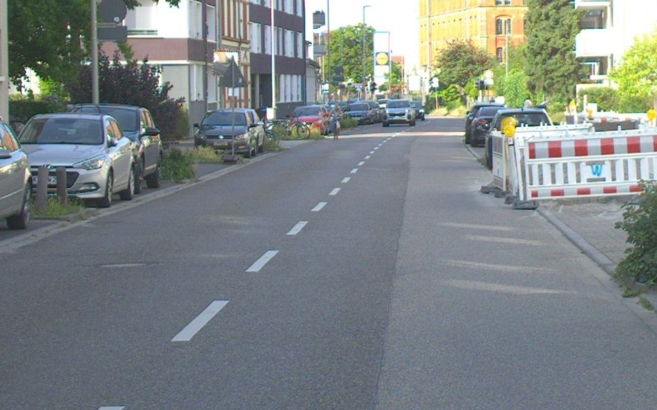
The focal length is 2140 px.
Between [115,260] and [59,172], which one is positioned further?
[59,172]

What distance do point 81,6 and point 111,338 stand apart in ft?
174

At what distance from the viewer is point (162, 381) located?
11696 mm

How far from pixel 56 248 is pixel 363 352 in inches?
424

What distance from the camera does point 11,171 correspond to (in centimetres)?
2500

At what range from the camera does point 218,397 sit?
36.4 ft

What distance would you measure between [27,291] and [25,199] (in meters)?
8.34

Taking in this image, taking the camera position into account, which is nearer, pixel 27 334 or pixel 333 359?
pixel 333 359

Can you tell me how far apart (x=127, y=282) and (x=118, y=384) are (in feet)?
22.4

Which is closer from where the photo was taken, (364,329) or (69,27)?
(364,329)

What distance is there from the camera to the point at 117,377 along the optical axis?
12.0 metres

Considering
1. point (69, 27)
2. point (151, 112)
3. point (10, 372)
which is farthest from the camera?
point (69, 27)

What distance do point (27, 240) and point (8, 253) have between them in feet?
7.70

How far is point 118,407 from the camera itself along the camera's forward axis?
10778 millimetres

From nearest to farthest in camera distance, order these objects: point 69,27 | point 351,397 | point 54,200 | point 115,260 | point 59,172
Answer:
point 351,397 → point 115,260 → point 54,200 → point 59,172 → point 69,27

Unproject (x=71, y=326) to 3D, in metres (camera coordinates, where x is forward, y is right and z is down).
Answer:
(14.84, -1.76, 0.83)

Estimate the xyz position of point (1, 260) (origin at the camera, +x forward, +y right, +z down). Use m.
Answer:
(21.41, -3.24, 0.55)

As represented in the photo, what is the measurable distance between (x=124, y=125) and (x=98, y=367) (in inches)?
870

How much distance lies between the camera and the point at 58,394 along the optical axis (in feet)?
37.2

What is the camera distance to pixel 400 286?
17668 millimetres

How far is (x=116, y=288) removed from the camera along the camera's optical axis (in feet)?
58.3

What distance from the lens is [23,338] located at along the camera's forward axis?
46.2 feet

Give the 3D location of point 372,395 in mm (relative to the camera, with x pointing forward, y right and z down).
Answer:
(11057, 227, 976)
